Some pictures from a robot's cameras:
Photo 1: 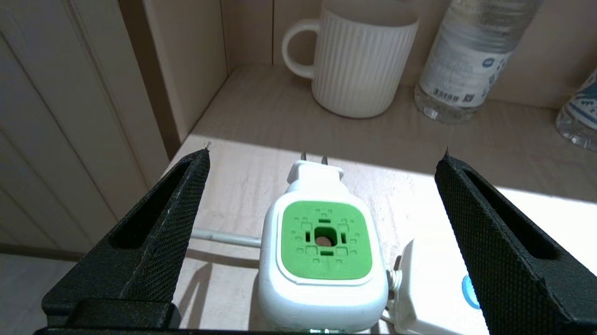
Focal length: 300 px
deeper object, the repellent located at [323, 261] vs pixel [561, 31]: pixel [561, 31]
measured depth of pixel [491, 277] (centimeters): 8.3
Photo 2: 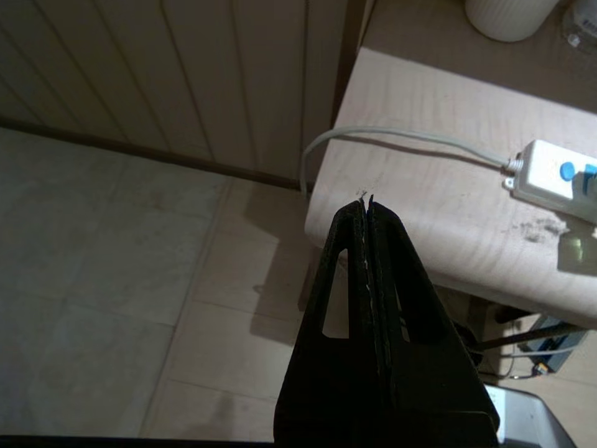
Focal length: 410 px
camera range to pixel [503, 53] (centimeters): 44.2
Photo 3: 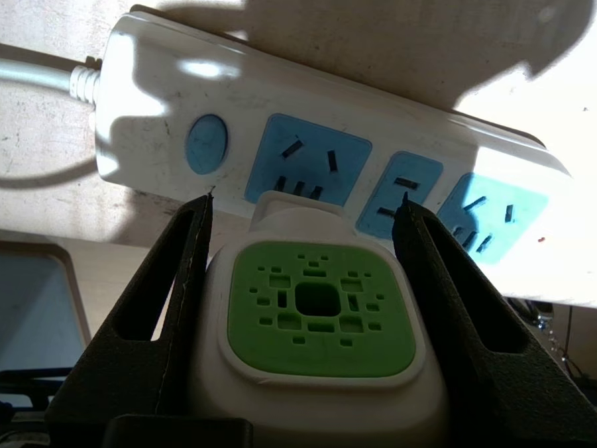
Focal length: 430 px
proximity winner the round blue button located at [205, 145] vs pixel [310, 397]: pixel [310, 397]
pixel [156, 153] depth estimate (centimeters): 15.1
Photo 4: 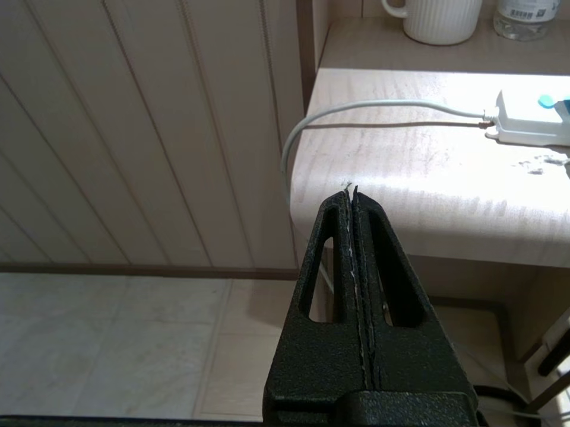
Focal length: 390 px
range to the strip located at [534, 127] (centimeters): 31.9
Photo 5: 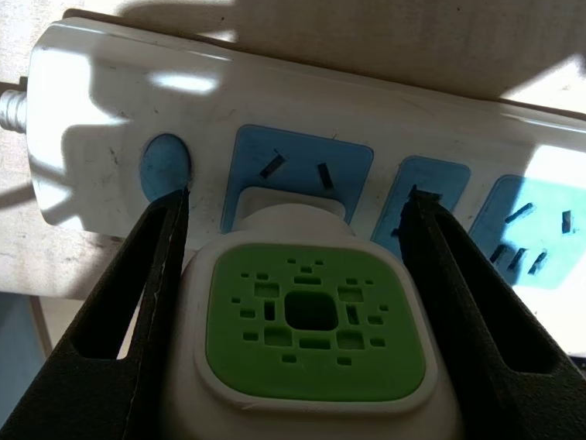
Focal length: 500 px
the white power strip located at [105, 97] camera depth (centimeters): 13.2
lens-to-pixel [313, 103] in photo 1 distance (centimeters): 32.0
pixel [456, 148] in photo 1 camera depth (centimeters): 28.7
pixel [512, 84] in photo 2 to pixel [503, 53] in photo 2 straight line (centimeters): 4.0
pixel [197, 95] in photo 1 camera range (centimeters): 27.8
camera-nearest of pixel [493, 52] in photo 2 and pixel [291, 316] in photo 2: pixel [493, 52] in photo 2
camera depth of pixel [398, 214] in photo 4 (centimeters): 33.0
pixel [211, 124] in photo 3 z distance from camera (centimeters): 14.5
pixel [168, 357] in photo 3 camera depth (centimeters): 7.1
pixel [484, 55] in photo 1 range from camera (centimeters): 25.5
